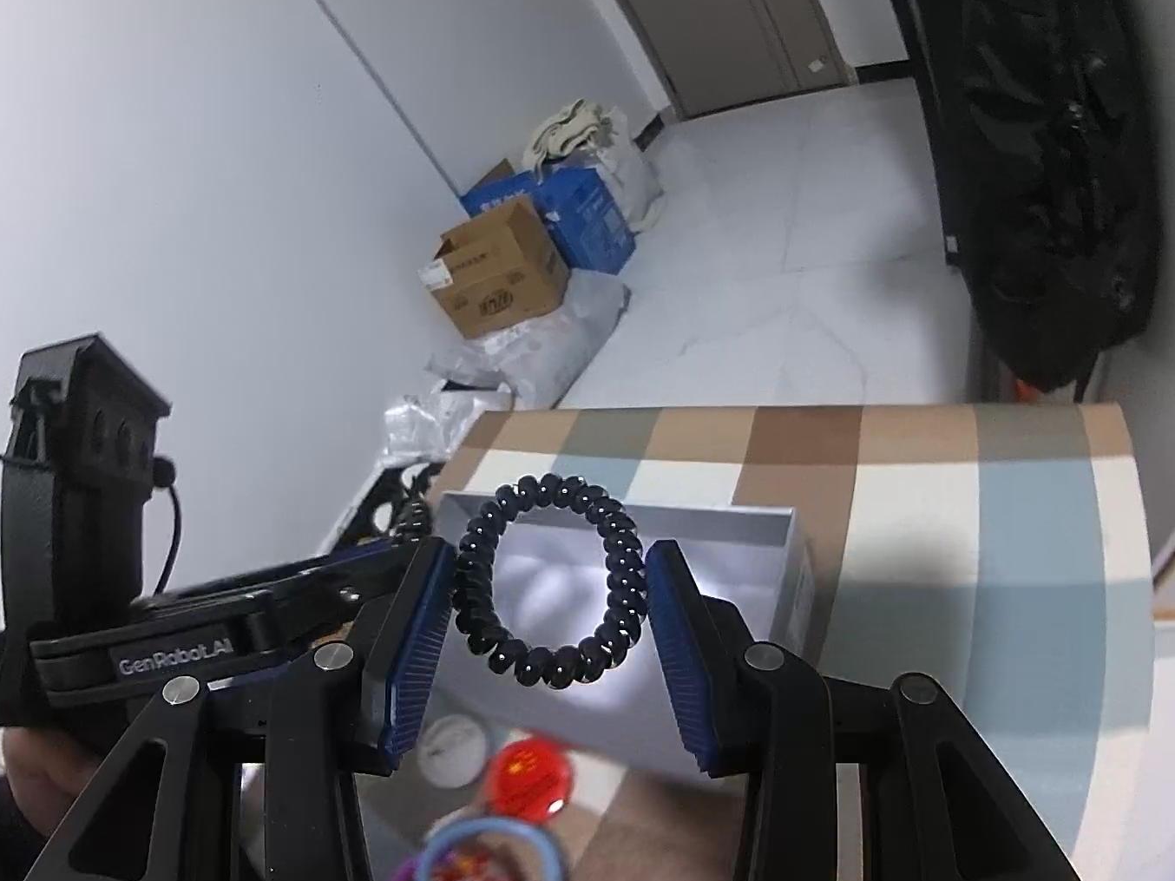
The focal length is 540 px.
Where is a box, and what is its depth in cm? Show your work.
Position in the image: (495, 271)
Opposite edges: (438, 302), (552, 243)
Size in pixels = √((552 - 438)² + (302 - 243)²) = 128 px
Real size ≈ 29.1 cm
Depth = focal length · real size / size in pixels = 540 · 29.1 / 128 = 122.8 cm
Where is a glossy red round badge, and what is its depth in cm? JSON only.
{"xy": [529, 776], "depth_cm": 19.6}
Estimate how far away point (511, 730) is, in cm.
22.3
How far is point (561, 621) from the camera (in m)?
0.252
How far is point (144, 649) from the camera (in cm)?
9.0
